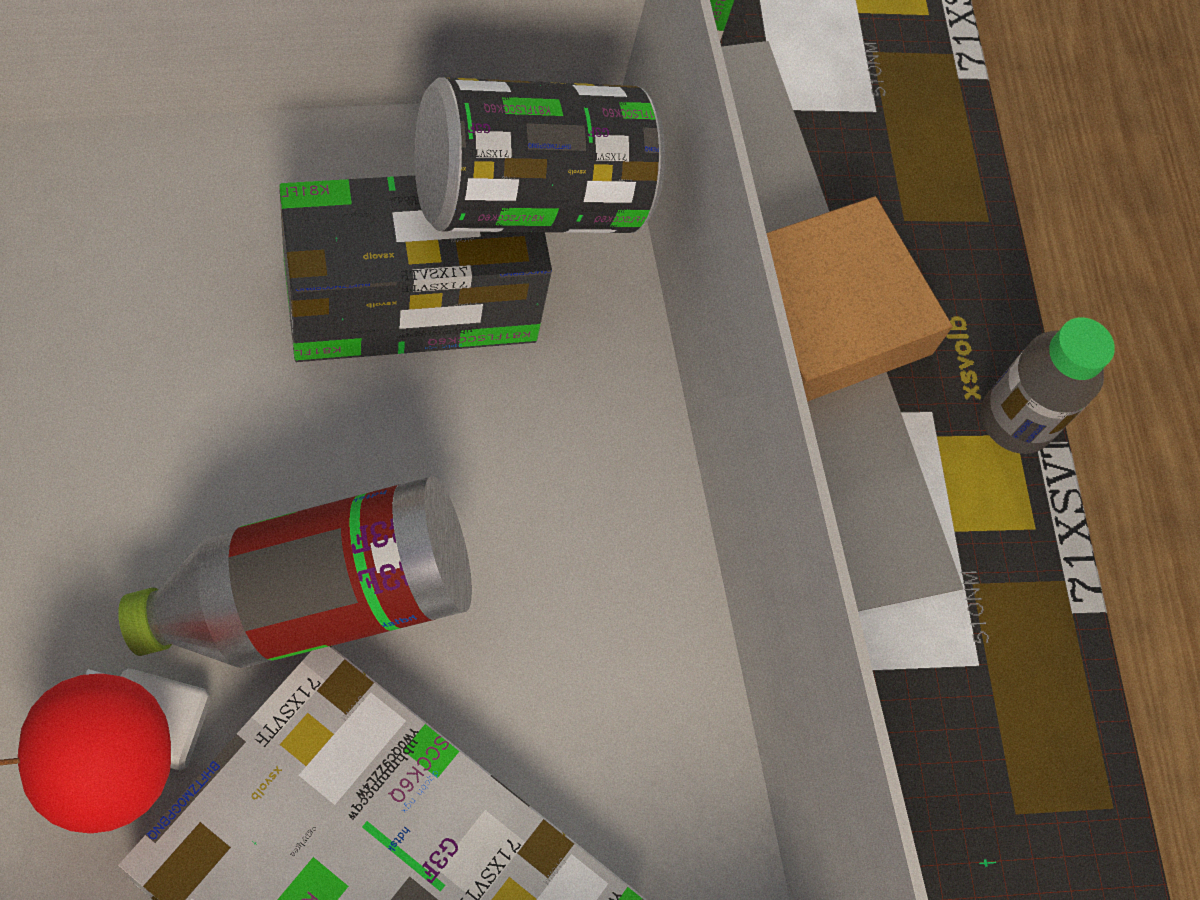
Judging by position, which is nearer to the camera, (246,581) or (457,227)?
(246,581)

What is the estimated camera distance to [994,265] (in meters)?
0.946

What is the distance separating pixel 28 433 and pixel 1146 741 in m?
1.231

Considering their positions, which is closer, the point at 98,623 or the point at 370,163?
the point at 98,623

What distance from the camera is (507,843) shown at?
0.726 meters

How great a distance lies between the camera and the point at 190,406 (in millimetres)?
827

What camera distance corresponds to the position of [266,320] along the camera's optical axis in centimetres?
85.4

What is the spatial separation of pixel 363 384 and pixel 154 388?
10.8 centimetres

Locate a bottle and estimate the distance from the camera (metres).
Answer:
[1047, 386], 0.836 metres

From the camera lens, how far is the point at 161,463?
812 millimetres

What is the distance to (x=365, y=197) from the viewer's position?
0.810 meters

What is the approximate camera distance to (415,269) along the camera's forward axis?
795 millimetres

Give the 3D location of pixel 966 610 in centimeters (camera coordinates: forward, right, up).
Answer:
(85.1, 19.6, -8.6)

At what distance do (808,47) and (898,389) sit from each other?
23.8 centimetres

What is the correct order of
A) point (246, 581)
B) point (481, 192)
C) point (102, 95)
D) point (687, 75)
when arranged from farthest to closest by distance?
point (102, 95), point (687, 75), point (481, 192), point (246, 581)

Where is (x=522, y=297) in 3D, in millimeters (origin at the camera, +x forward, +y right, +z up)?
(825, -40, 79)

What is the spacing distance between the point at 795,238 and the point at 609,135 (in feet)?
0.530

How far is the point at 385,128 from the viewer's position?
0.915 meters
